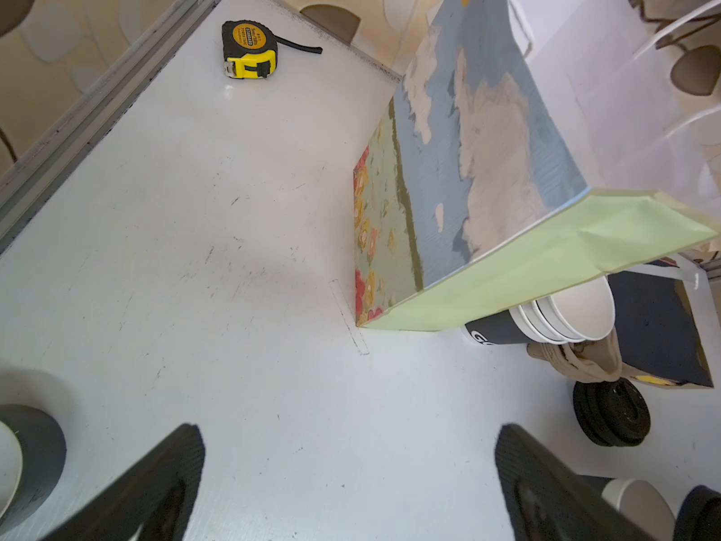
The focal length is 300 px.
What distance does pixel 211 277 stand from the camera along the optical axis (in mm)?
306

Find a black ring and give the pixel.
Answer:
(621,413)

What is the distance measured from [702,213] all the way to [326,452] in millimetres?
313

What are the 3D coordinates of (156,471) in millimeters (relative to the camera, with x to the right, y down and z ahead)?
(-50, 46, 72)

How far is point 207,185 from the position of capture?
1.098 feet

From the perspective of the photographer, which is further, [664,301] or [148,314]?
[664,301]

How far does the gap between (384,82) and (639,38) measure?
1.180 ft

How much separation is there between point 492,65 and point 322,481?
0.334 m

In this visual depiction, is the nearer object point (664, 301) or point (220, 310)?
point (220, 310)

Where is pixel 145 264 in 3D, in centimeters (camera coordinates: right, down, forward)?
(-21.0, -0.5, 28.7)

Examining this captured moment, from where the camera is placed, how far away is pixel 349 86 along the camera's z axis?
470 millimetres

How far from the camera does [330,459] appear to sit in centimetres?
29.5

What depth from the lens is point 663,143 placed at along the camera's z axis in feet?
0.630

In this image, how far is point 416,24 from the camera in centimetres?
47.9

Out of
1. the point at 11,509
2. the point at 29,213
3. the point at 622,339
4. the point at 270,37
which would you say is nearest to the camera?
the point at 11,509

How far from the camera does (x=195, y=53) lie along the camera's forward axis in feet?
1.262

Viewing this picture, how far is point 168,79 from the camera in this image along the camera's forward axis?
1.176 ft

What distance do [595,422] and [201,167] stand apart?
0.578 m
